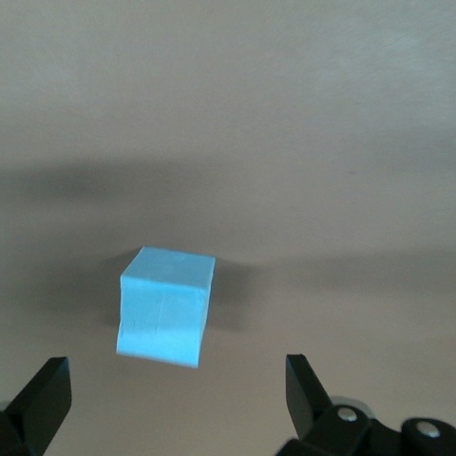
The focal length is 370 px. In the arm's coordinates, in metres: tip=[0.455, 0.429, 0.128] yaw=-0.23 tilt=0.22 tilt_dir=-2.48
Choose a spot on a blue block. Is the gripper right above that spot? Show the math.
Blue block: at (165, 306)
Going straight down, the gripper lands at: (197, 299)
Error right in the picture: about -0.019 m
Error up in the picture: about -0.005 m
Picture right, in the arm's axes = (cos(yaw), sin(yaw)) = (cos(-0.23), sin(-0.23)) = (0.974, -0.228)
Picture up, in the arm's axes = (-sin(yaw), cos(yaw)) = (0.228, 0.974)
Move = error right * picture right + error up * picture up = -0.019 * (0.974, -0.228) + (-0.005) * (0.228, 0.974) = (-0.020, -0.001) m
Target = tip + move = (0.455, 0.429) + (-0.020, -0.001) = (0.435, 0.428) m
Length of the move = sqrt((-0.020)^2 + (-0.001)^2) = 0.02002 m
Lined up (within 0.02 m)? 0.02002 >= 0.02, so no
